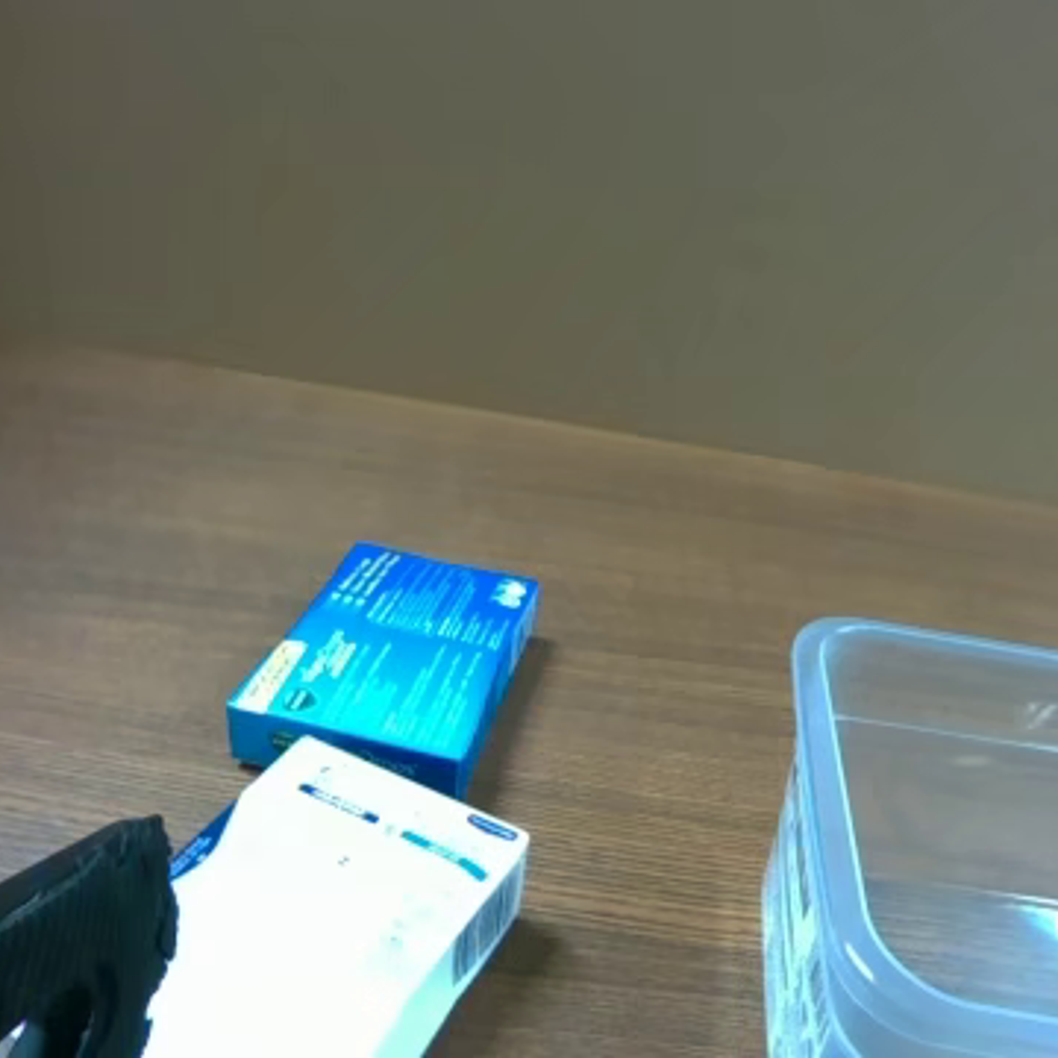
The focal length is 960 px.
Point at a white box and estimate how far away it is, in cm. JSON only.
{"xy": [351, 900], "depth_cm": 24.1}
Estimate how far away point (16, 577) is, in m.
0.409
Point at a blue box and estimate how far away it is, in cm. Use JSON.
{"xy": [383, 659], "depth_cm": 35.2}
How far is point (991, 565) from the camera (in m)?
0.554
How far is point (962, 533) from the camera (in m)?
0.583
